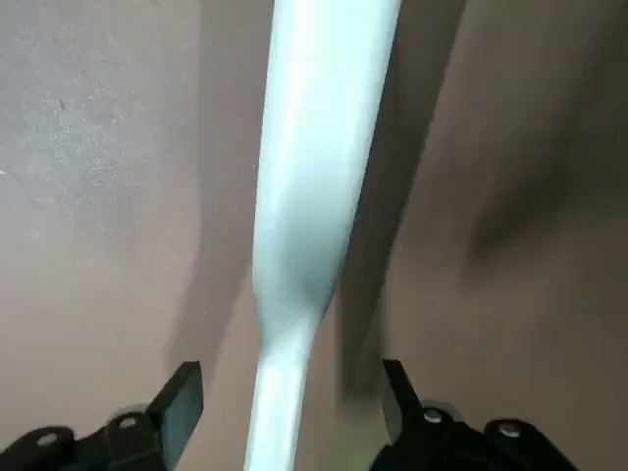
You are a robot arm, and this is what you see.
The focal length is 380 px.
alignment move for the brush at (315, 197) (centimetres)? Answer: right by 0.9 and up by 7.0
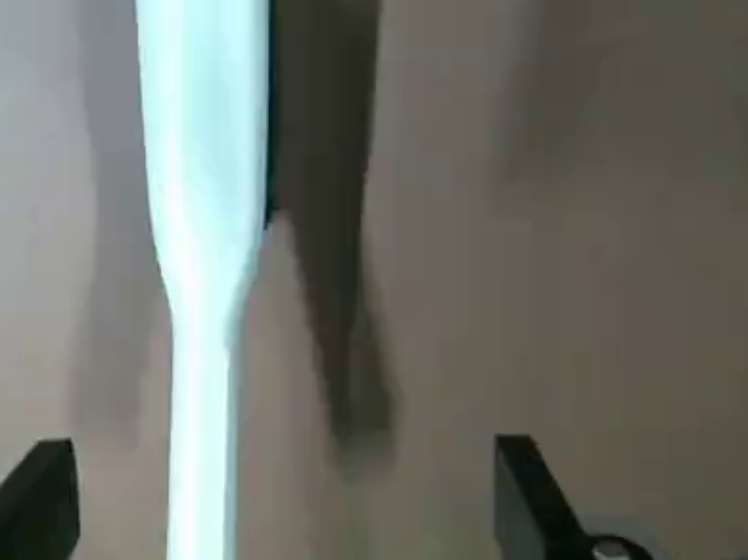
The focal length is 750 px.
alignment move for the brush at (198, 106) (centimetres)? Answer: left by 3.3 and up by 7.1
